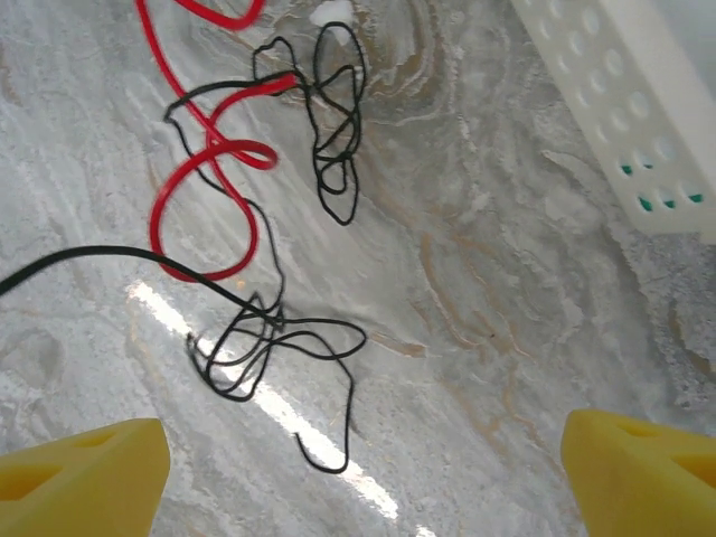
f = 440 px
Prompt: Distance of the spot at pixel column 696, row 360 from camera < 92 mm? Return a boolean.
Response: false

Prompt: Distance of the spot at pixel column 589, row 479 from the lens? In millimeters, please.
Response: 85

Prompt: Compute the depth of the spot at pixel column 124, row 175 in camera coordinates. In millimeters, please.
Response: 208

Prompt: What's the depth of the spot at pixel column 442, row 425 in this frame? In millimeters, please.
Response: 189

